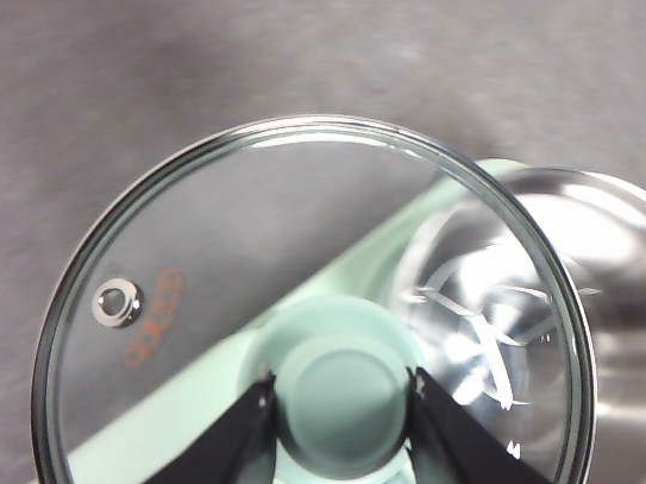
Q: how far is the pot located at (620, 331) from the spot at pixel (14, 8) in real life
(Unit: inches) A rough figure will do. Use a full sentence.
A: From the spot at pixel (14, 8) to the pot located at (620, 331) it is 17 inches.
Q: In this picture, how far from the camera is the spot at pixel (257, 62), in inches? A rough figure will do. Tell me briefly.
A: The spot at pixel (257, 62) sits 16 inches from the camera.
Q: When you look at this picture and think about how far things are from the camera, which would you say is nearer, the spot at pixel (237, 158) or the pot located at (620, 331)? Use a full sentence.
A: Of the spot at pixel (237, 158) and the pot located at (620, 331), the shallower in depth is the spot at pixel (237, 158).
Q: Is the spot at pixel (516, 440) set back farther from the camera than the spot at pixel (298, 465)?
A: yep
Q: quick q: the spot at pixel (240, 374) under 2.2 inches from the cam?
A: nope
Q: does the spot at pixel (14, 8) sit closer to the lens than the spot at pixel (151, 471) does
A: nope
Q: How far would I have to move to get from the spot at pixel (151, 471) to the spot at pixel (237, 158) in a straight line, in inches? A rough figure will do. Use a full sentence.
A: Measured point to point, the spot at pixel (151, 471) and the spot at pixel (237, 158) are 8 inches apart.
